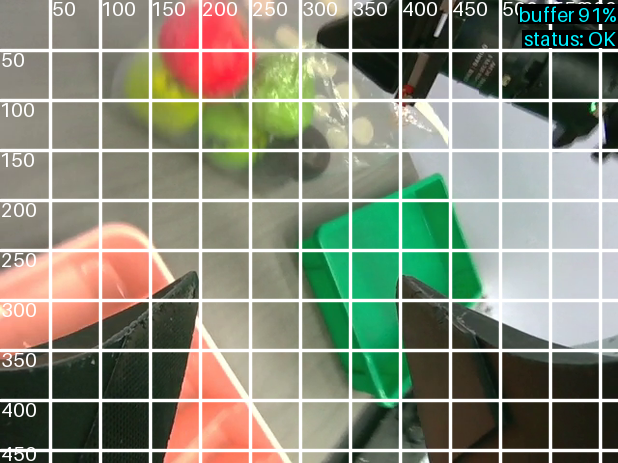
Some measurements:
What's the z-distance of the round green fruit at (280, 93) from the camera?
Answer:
34.9 cm
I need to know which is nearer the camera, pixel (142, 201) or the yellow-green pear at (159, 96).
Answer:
The yellow-green pear at (159, 96)
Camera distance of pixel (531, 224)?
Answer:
73.2 cm
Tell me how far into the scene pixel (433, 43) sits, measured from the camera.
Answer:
24.9 cm
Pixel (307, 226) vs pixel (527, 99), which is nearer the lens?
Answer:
Pixel (527, 99)
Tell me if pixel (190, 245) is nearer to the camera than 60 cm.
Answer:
Yes
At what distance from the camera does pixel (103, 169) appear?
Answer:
36.8 cm
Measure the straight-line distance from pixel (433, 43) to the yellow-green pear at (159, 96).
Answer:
23.0 cm
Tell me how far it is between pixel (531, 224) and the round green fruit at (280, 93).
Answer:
60.8 cm
